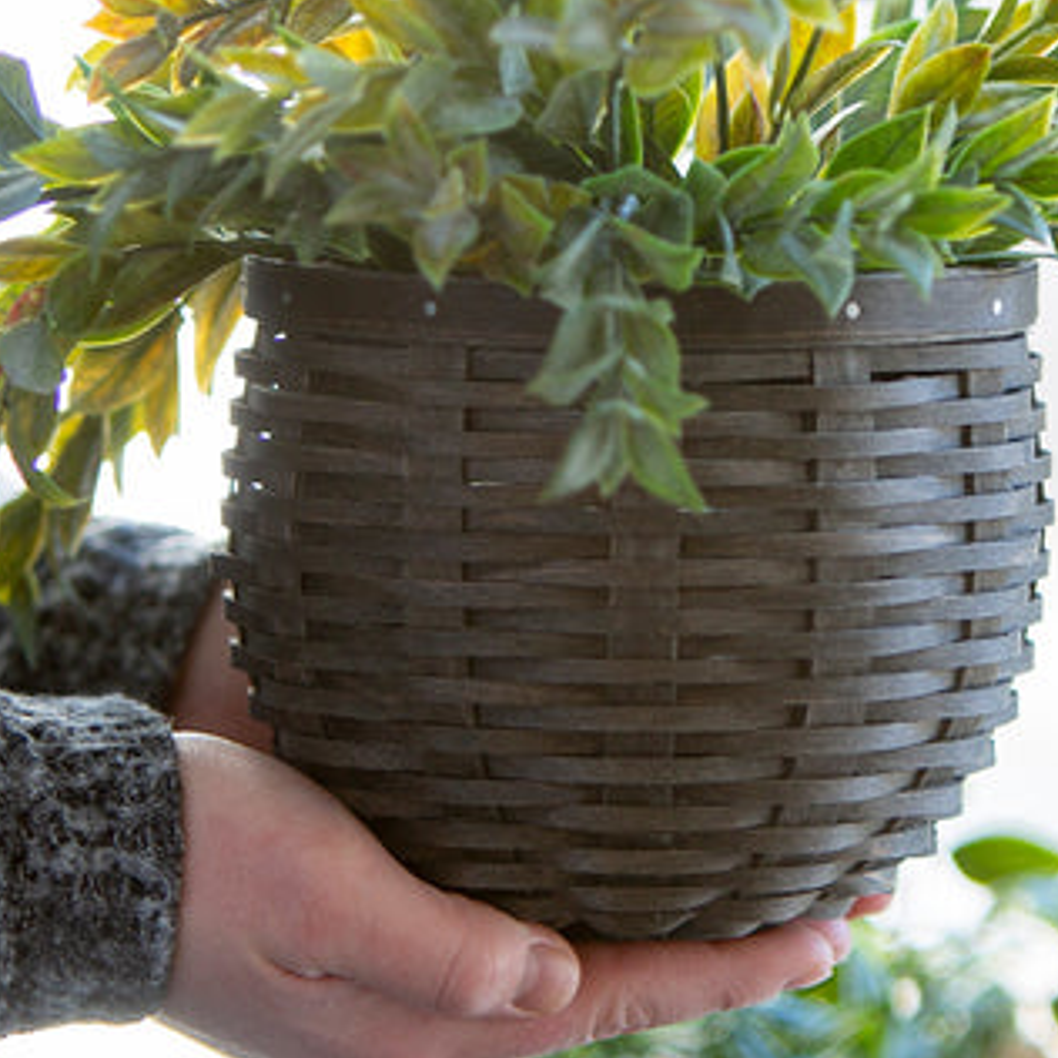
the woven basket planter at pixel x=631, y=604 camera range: 80.0 centimeters
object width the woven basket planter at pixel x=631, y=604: 17.3 centimeters
